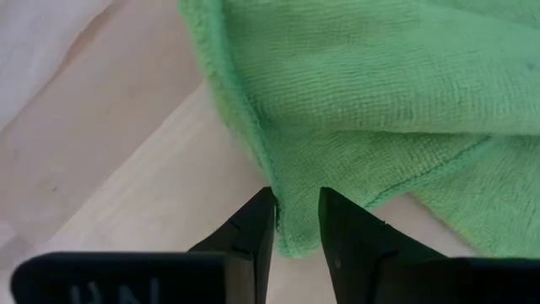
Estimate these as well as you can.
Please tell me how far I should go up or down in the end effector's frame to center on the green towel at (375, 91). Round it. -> 4 cm up.
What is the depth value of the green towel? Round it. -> 10 cm.
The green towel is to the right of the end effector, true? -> Yes.
